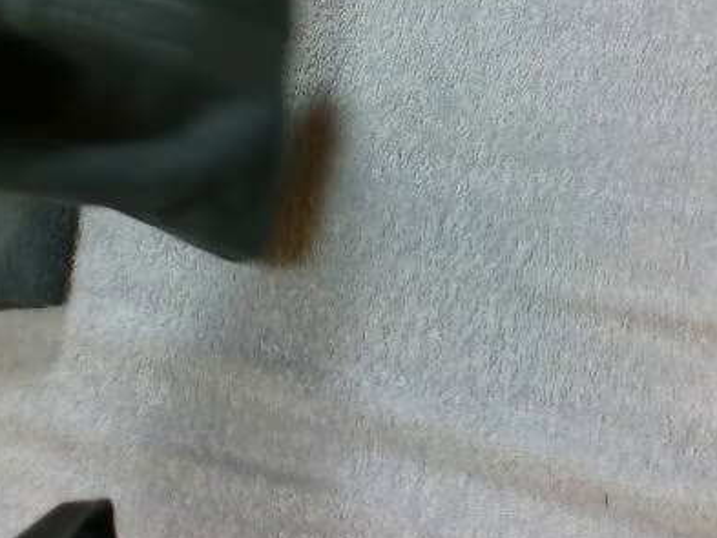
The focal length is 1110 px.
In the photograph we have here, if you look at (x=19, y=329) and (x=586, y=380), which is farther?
(x=19, y=329)

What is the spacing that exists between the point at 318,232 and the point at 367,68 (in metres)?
0.08

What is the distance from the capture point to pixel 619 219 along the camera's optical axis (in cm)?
42.5

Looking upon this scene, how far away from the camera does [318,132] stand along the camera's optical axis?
0.51 meters

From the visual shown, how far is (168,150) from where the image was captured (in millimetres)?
420

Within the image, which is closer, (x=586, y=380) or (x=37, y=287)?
(x=586, y=380)

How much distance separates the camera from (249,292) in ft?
1.63

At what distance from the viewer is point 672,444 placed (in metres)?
0.38

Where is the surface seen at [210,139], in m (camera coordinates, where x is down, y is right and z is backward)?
(-0.050, -0.057, -0.430)

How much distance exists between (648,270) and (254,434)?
0.18m

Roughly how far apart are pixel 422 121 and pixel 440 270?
0.239 ft

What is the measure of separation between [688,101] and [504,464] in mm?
159

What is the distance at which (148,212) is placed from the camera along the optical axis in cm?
43.0

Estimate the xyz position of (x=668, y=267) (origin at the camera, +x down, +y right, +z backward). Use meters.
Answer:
(-0.001, 0.113, -0.403)

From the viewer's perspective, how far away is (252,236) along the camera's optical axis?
47.0cm

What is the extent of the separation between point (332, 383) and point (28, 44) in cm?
18.0

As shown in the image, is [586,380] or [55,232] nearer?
[586,380]

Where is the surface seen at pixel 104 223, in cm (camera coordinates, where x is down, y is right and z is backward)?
(-2.3, -12.6, -55.5)

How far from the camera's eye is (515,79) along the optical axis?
0.47 m

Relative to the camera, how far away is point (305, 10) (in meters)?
0.53

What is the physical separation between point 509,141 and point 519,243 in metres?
0.05
